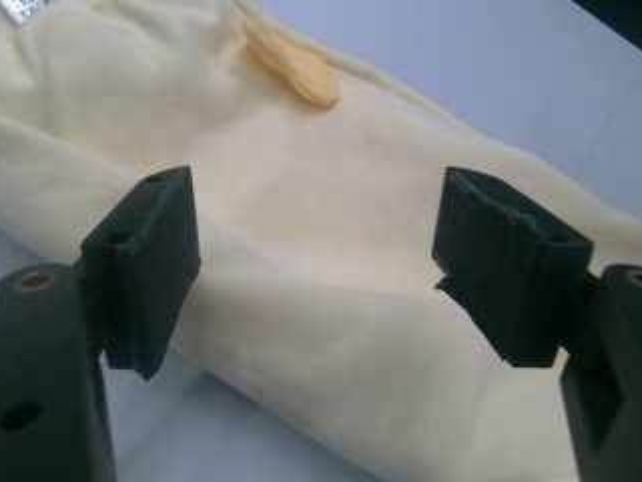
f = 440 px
| can see the cream garment | True. |
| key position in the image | No key in this image. |
| depth of the surface at (11, 244) | 14 centimeters. |
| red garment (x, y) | Red garment not found. |
